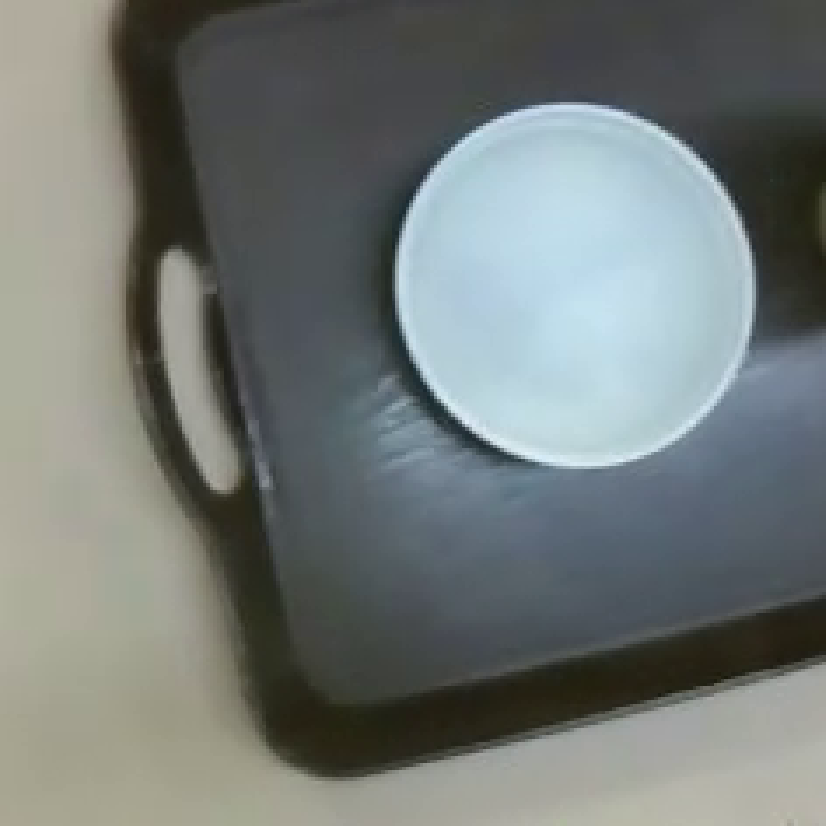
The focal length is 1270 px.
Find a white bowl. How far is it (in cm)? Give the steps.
Position in the image: (579, 285)
Opposite edges: (574, 103), (574, 467)
Span in pixels = 467 - 103 = 364 px
Real span ≈ 12.5 cm
Distance from the camera = focal length · real span / span in pixels = 1270 · 12.5 / 364 = 43.6 cm
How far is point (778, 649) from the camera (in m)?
0.453
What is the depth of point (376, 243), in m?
0.436
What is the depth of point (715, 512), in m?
0.460
